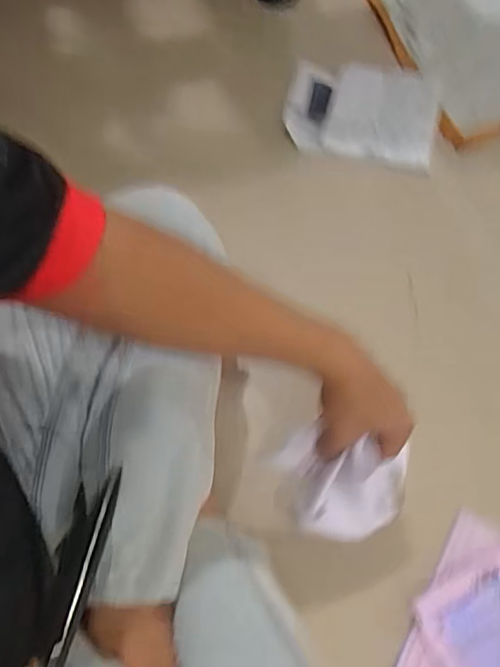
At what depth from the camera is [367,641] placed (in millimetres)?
500

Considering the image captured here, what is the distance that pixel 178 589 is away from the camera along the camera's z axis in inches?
17.82

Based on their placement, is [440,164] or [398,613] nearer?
[398,613]

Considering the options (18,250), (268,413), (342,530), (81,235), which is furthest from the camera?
(268,413)

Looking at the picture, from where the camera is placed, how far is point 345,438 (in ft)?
1.530

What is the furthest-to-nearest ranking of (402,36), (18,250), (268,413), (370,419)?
(402,36)
(268,413)
(370,419)
(18,250)

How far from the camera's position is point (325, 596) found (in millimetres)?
530

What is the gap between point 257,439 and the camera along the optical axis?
24.62 inches

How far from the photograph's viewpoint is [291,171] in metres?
0.903

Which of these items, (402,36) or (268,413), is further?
(402,36)

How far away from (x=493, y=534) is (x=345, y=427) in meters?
0.238

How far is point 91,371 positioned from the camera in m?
0.468

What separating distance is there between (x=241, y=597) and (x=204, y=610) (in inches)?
1.24

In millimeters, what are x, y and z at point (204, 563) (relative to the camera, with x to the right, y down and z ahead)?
(-39, 200, 473)

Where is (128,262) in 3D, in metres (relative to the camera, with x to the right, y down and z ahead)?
(-0.072, -0.041, 0.349)

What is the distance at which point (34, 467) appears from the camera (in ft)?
1.469

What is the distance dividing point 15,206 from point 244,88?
2.399 feet

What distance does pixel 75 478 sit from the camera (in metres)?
0.483

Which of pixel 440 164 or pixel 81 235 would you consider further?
pixel 440 164

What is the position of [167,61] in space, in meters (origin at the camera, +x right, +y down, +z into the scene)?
(-0.127, -0.420, 0.933)

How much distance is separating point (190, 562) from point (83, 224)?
29.8cm

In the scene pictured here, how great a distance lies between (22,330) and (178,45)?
652 millimetres

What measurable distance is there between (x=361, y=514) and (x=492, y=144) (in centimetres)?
65.7
